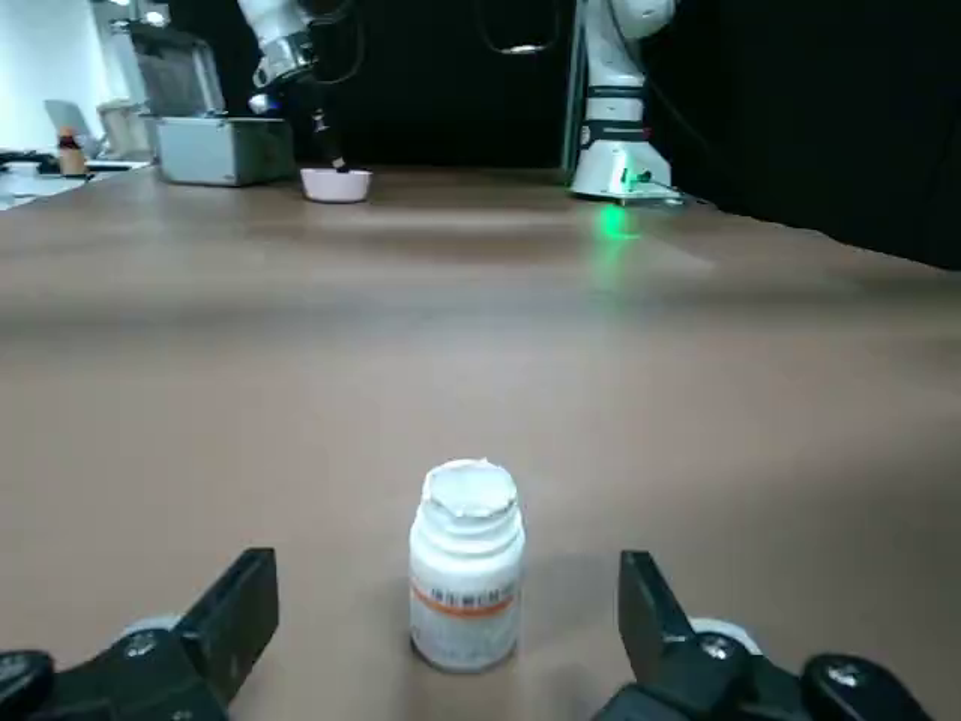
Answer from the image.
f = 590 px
Input: Hand frame: the small white bottle's up/down offset from the tool axis? Reply in plain English.
Output: 0.9cm down in the wrist view.
Input: How far laterally do the gripper fingers have to travel to be aligned with the small white bottle? Reply in plain English.
Output: Approximately 0.4cm to the right.
